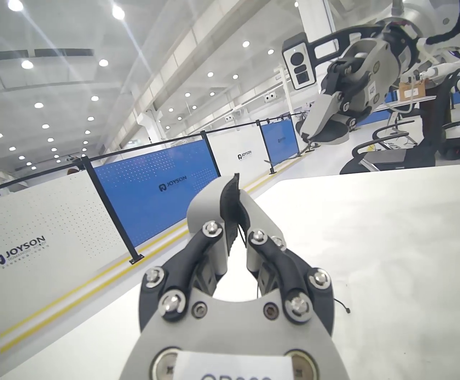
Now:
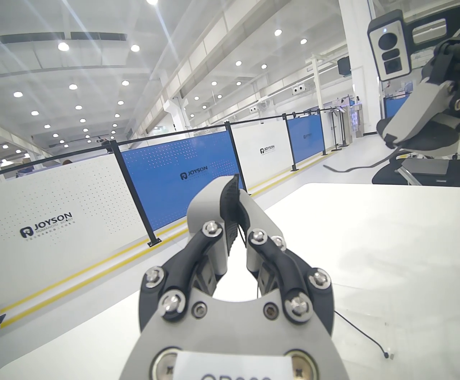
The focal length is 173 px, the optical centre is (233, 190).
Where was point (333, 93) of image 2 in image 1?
[302, 99]
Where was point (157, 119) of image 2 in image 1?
[131, 133]
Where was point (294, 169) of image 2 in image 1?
[272, 172]
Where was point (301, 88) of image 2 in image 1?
[272, 96]
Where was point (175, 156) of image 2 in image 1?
[152, 168]
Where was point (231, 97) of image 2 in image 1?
[206, 107]
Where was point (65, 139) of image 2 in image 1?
[32, 160]
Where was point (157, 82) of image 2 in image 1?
[128, 95]
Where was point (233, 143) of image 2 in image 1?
[210, 151]
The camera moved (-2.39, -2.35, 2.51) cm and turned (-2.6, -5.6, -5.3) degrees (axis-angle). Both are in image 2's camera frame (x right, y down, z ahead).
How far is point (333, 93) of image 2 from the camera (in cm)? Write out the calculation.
Match in image 1: (302, 99)
Lens distortion: small
Corrected for the turn = (302, 99) rotated by (2.6, 5.6, 5.3) degrees = (334, 92)
Shift in x = 334 - 333 = 1 px, too small to triangulate
Depth ≈ 443.6 cm
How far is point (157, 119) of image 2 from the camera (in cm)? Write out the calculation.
Match in image 1: (131, 133)
Lens distortion: small
Corrected for the turn = (131, 133) rotated by (2.6, 5.6, 5.3) degrees = (157, 119)
Shift in x = 157 - 157 = 0 px, too small to triangulate
Depth ≈ 580.0 cm
